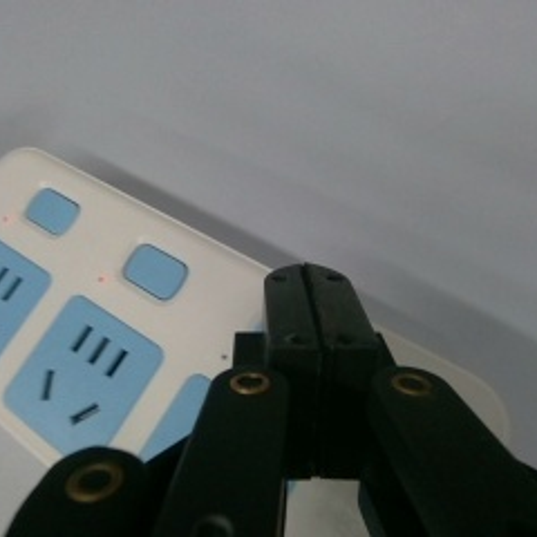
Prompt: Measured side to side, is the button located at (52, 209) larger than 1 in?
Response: nope

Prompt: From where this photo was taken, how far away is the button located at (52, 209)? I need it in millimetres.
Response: 145

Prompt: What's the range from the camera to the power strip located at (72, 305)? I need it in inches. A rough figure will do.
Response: 5

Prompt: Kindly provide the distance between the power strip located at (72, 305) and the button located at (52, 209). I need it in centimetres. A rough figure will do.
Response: 3

